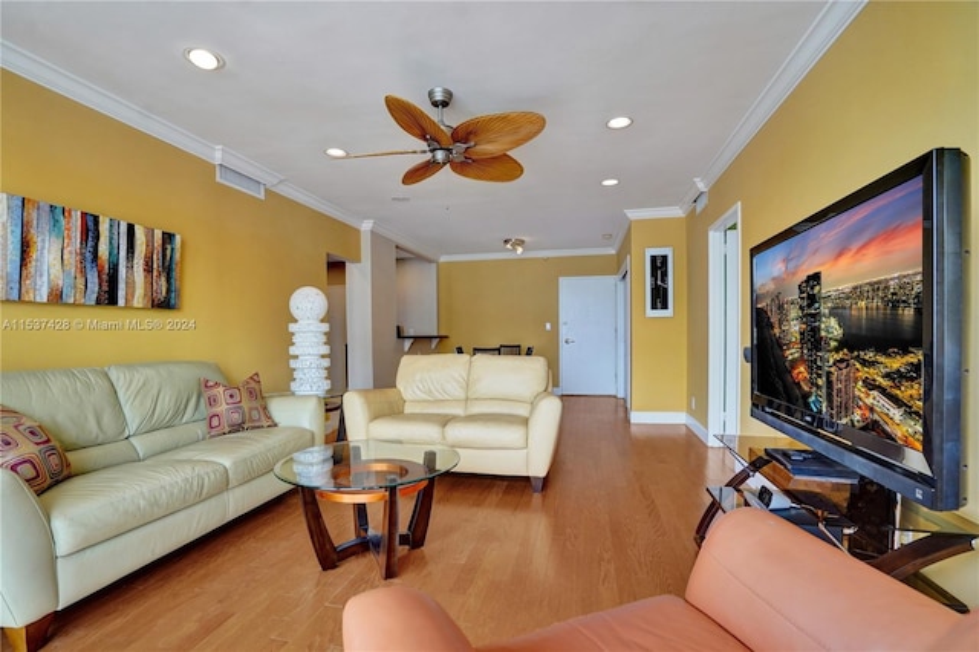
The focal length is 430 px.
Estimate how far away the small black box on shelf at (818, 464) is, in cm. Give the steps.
Edge pixels: (768, 456), (858, 474)
True size ≈ 35.4 cm
Apparent size = √((858 − 768)² + (474 − 456)²) = 92 px
Distance = focal length × true size / apparent size = 430 × 35.4 / 92 = 165.5 cm
